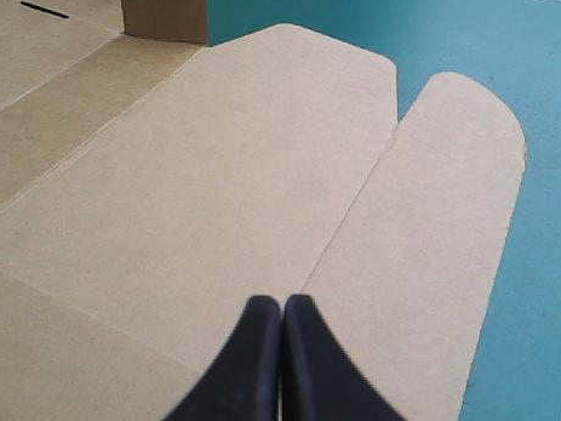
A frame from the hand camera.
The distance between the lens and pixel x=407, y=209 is 40.9cm.
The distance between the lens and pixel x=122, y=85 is 49.0cm.
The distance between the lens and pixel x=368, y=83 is 52.5cm.
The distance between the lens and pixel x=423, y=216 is 40.5cm.
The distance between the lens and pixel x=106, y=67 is 50.8cm.
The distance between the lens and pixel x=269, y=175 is 42.1cm.
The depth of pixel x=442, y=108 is 50.6cm.
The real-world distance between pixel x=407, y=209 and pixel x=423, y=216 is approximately 1.2cm.
